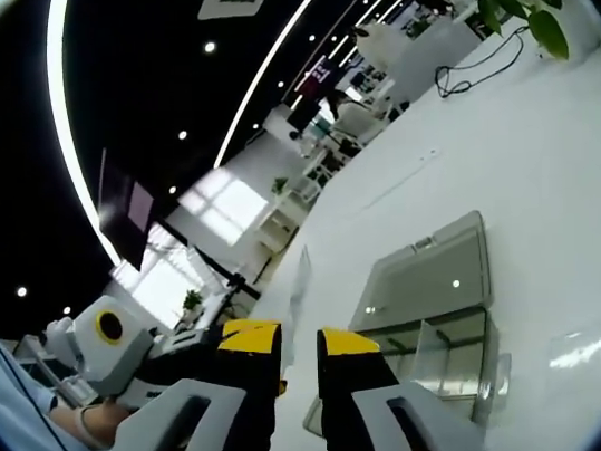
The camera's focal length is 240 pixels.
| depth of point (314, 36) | 154.6 inches. |
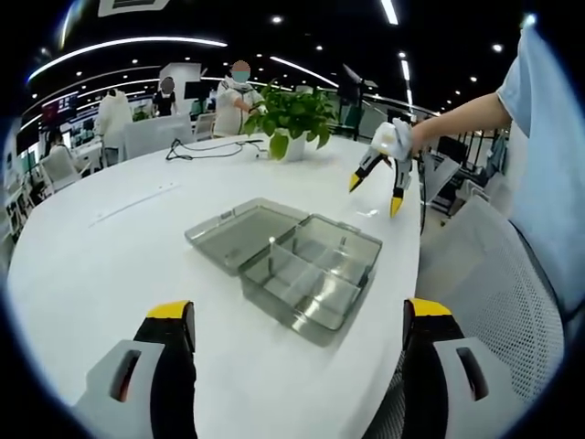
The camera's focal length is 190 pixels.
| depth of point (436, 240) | 12.1 inches. |
